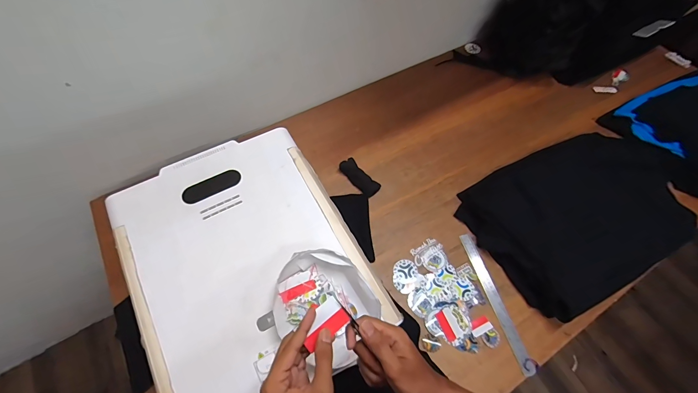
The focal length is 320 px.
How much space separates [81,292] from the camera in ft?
5.21

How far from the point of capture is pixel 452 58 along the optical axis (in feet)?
3.73

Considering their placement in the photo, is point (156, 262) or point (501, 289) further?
point (501, 289)

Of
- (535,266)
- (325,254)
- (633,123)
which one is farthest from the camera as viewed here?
(633,123)

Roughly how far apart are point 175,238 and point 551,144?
1.06 m

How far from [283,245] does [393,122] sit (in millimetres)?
576

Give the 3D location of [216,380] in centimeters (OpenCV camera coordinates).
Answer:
(-21.4, 29.9, 51.5)

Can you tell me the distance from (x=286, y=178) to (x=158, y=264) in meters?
0.29

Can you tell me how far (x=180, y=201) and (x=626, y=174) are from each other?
48.19 inches

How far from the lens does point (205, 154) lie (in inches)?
27.86

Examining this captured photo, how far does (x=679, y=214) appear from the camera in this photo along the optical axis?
889mm

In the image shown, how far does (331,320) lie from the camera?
39.9 centimetres

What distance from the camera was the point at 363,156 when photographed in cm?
91.3

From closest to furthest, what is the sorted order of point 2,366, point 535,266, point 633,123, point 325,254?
point 325,254 → point 535,266 → point 633,123 → point 2,366

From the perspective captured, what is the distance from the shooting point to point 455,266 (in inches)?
31.11

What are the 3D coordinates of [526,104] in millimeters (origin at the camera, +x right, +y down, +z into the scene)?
(571, -294, 1020)

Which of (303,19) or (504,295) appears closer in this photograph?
(504,295)

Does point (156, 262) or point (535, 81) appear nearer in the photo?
point (156, 262)

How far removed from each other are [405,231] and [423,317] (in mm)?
216

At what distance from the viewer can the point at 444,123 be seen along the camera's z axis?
39.86 inches

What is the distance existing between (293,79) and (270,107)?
147 mm

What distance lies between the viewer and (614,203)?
3.307ft

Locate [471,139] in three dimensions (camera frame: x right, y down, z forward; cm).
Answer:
(38.4, -17.9, 99.0)
